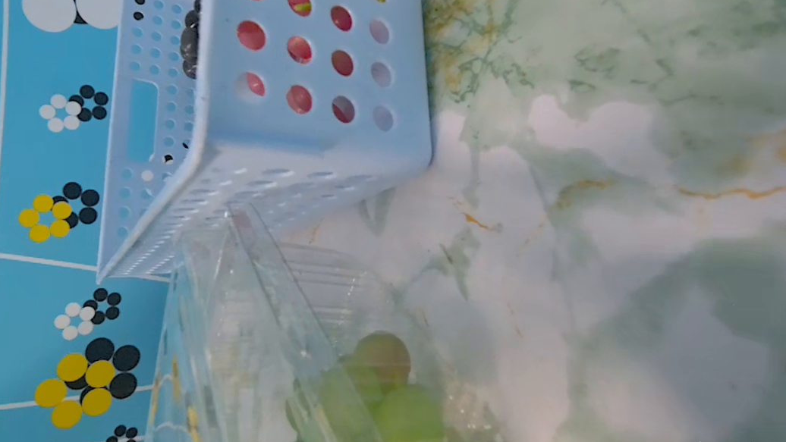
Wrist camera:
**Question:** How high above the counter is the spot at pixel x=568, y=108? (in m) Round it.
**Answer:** 0.00

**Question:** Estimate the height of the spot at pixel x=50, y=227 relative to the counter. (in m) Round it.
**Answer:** 0.11

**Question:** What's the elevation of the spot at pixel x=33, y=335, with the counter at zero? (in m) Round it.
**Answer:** 0.11

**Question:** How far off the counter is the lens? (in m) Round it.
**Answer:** 0.11

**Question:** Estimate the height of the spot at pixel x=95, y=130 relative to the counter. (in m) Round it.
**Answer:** 0.07

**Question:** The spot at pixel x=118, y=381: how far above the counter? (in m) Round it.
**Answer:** 0.02

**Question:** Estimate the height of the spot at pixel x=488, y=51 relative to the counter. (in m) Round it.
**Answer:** 0.00

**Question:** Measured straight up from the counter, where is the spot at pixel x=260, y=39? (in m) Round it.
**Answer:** 0.07

